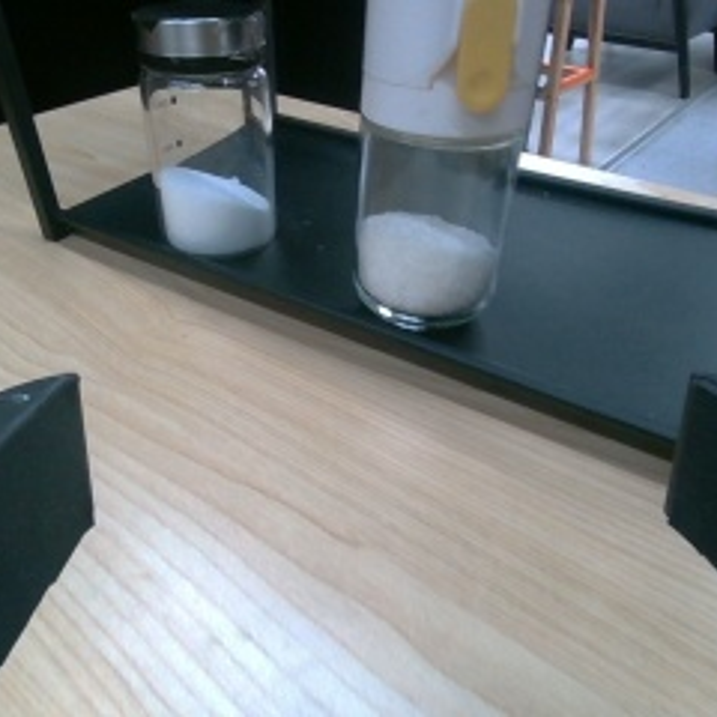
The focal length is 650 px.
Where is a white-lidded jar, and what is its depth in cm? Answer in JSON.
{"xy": [449, 49], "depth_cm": 19.3}
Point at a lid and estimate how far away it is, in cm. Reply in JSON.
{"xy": [186, 31], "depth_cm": 25.8}
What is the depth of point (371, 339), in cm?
28.2
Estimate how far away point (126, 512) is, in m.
0.210
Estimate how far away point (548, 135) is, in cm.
190.8
